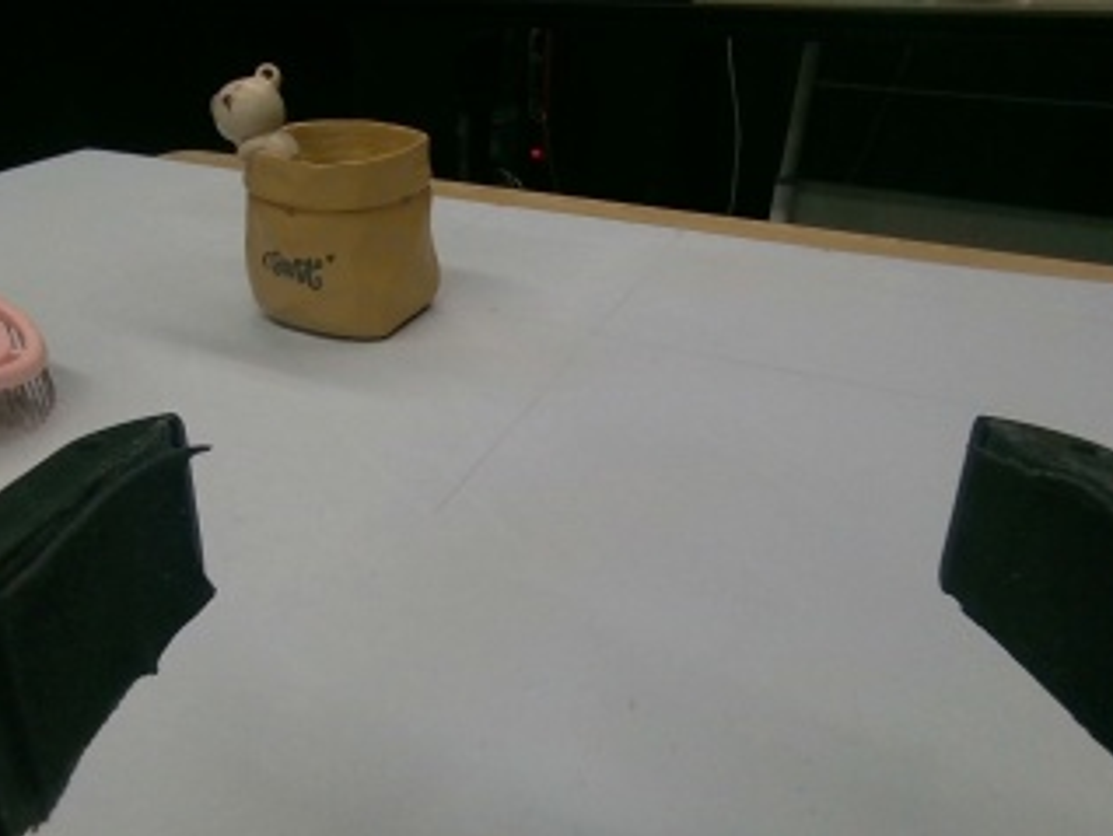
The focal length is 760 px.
How much is the width of the tan pot located at (341, 246)? Tell me briefly.
=> About 76 mm, judging by the image.
What distance separates the tan pot located at (341, 246) from the camera? Tell me briefly.
=> That's 303 mm.
